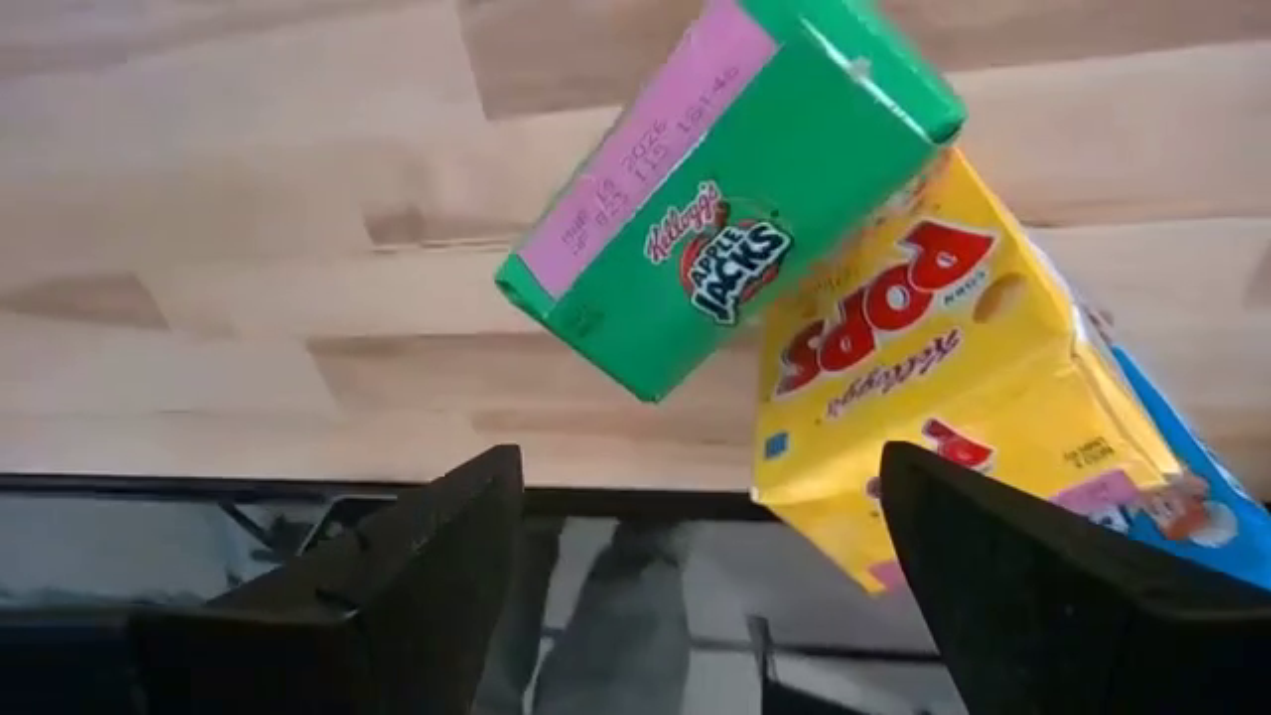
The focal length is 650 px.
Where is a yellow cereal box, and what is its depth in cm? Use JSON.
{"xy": [934, 346], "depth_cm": 13.4}
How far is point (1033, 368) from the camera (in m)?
0.113
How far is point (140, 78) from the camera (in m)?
0.238
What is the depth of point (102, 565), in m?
0.471
